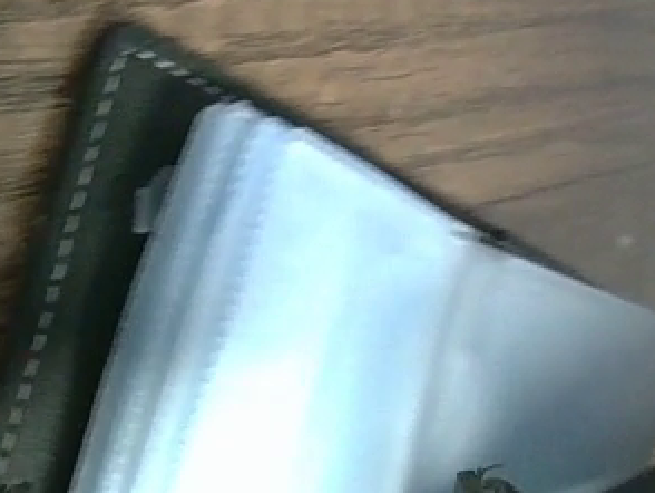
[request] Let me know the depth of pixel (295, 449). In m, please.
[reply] about 0.141 m
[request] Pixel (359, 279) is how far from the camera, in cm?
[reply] about 14.6 cm
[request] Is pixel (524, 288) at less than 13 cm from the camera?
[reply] no
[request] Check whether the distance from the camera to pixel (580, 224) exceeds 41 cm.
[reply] no
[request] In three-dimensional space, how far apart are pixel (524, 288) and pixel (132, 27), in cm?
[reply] about 10.7 cm
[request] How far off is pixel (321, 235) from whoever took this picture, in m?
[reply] about 0.137 m
